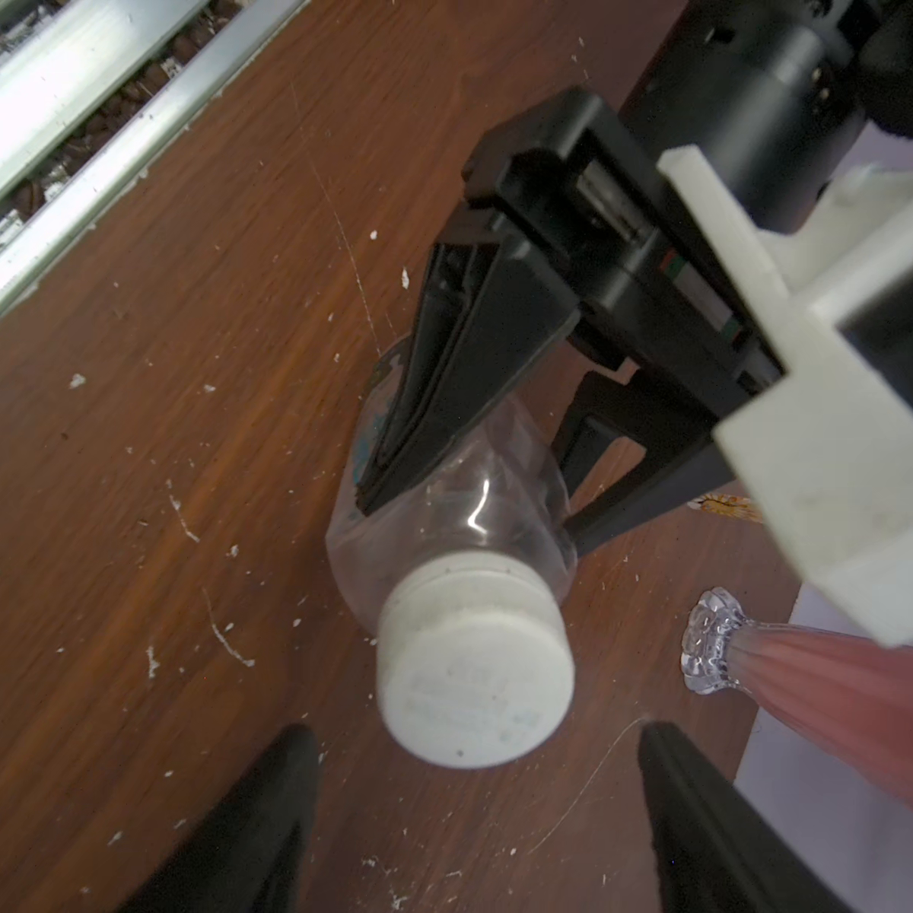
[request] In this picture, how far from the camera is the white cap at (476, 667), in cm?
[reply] About 10.0 cm.
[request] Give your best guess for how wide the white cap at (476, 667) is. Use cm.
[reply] About 3.9 cm.
